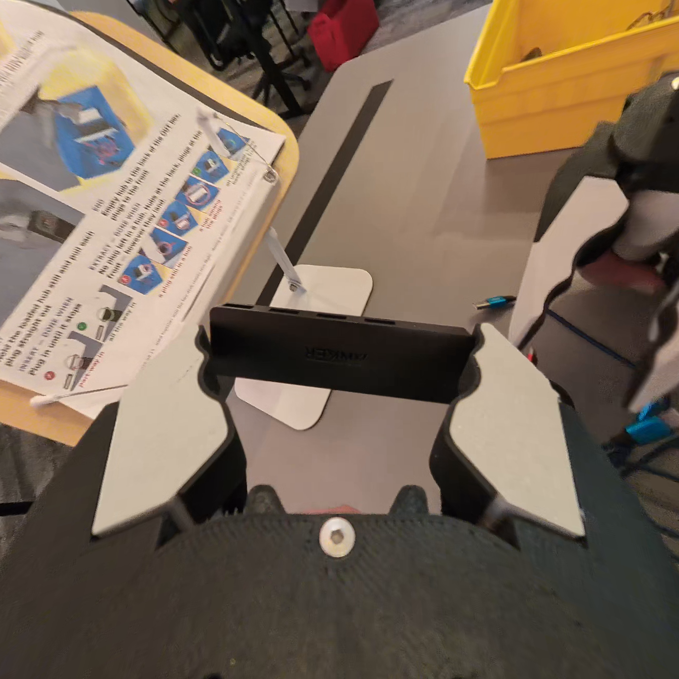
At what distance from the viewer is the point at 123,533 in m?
0.053

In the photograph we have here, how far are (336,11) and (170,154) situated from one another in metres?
2.949

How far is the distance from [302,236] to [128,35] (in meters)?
0.283

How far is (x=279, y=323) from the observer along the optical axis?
0.379ft

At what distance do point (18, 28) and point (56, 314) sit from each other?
0.816 ft

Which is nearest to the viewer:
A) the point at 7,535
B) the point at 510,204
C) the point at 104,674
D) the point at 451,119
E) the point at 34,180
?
the point at 104,674

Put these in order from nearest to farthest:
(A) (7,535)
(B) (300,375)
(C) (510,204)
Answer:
(B) (300,375)
(C) (510,204)
(A) (7,535)

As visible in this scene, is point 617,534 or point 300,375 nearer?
point 617,534

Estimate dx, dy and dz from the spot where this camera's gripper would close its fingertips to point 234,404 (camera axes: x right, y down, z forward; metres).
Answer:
(-0.155, 0.106, 0.278)

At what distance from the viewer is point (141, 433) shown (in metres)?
0.071

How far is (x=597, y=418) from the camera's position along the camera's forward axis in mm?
222

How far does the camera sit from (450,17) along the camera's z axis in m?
1.733

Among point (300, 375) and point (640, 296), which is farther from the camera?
point (640, 296)

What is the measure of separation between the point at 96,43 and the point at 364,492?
47.2cm

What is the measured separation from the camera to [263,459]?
0.359m

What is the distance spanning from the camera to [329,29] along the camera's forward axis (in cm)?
197.3

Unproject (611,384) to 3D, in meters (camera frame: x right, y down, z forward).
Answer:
(0.215, 0.036, 0.225)

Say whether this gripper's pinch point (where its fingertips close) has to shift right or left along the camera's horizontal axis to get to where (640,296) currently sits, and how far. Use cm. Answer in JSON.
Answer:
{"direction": "right", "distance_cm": 25.0}

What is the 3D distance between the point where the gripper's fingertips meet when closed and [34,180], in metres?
0.276

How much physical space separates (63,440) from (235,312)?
0.212 m

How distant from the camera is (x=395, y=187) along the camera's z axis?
42.4 centimetres

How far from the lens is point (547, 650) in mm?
38

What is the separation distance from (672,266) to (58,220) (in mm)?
425

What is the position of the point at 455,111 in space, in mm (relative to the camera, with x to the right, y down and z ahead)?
(172, -338, 421)

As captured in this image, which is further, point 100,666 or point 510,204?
point 510,204

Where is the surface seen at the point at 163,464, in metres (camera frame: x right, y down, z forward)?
(-0.040, 0.028, 0.064)

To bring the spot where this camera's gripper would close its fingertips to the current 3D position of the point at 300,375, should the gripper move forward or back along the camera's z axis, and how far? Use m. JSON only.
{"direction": "back", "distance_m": 0.021}
